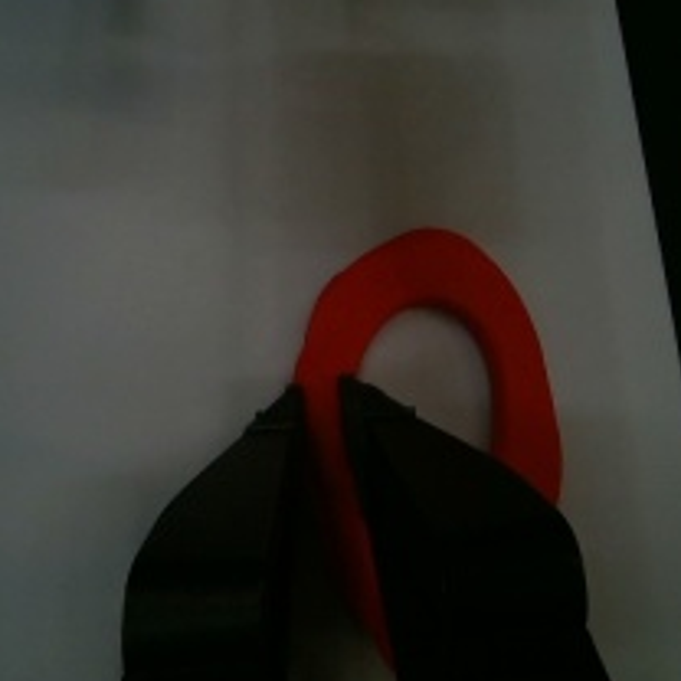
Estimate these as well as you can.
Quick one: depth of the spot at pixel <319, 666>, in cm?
12.1cm

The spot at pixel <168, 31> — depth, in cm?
13.7cm

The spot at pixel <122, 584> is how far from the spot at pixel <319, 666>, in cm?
4.8cm

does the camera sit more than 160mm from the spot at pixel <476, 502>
No

